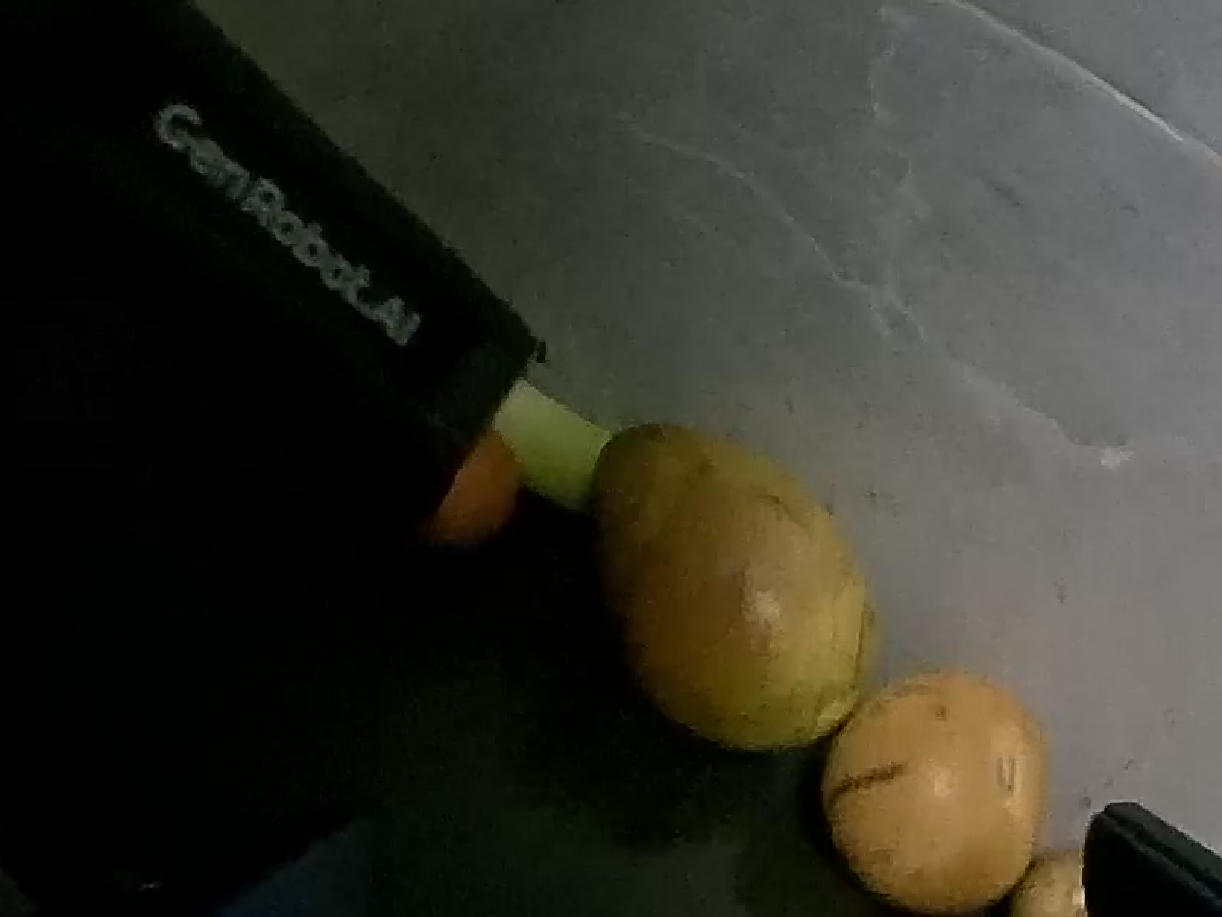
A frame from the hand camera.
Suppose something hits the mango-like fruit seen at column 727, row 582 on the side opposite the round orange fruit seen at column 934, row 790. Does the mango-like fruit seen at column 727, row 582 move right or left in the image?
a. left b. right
b

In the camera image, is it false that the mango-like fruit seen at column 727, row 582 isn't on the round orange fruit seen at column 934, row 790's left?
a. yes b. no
a

